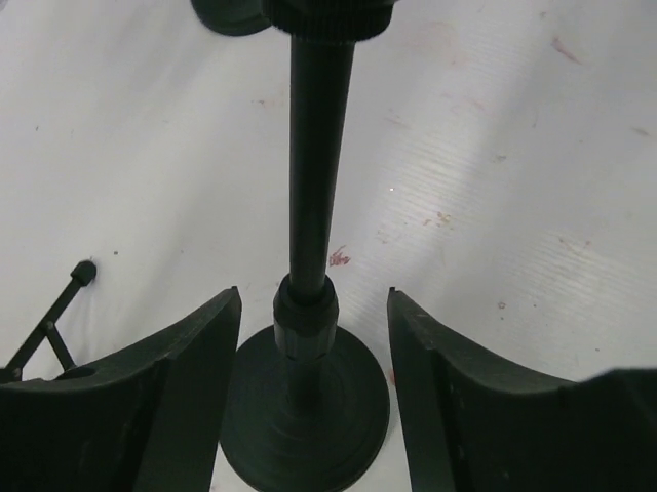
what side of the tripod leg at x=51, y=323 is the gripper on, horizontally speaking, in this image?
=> right
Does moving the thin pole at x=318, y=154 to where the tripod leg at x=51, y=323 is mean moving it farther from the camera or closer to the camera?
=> farther
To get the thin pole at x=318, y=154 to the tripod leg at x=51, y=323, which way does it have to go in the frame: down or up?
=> down
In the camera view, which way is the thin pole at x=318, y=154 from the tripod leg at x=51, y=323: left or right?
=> right
